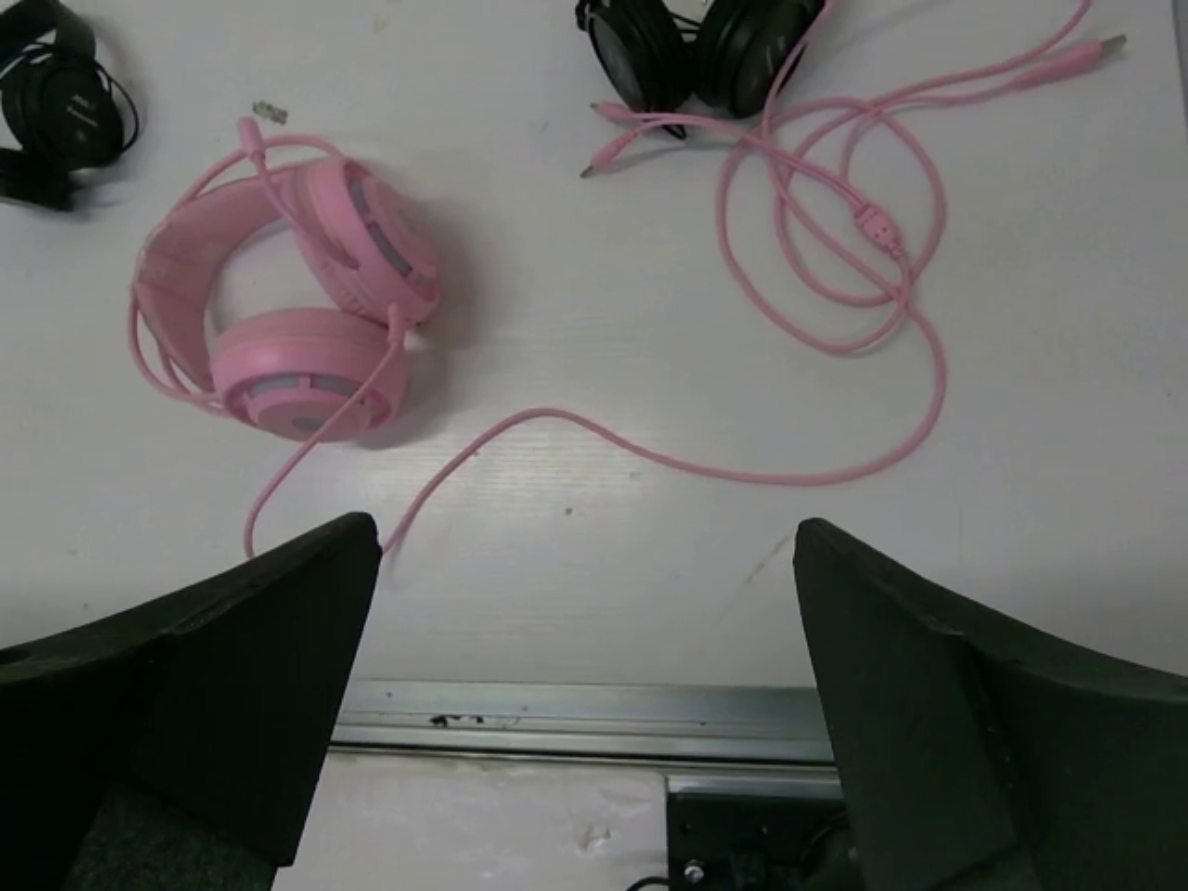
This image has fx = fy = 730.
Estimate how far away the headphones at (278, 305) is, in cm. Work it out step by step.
True span ≈ 15.8 cm
Endpoints: (237, 419), (336, 149)
Apparent span = √((336 − 237)² + (419 − 149)²) = 288 px
Distance from the camera = focal length × true span / apparent span = 730 × 15.8 / 288 = 40.0 cm
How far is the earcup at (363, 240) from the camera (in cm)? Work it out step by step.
True span ≈ 8.6 cm
Endpoints: (323, 160), (398, 309)
Apparent span = √((398 − 323)² + (309 − 160)²) = 167 px
Distance from the camera = focal length × true span / apparent span = 730 × 8.6 / 167 = 37.6 cm
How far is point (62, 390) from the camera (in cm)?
52.3
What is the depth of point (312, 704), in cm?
11.9
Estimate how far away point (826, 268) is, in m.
0.412
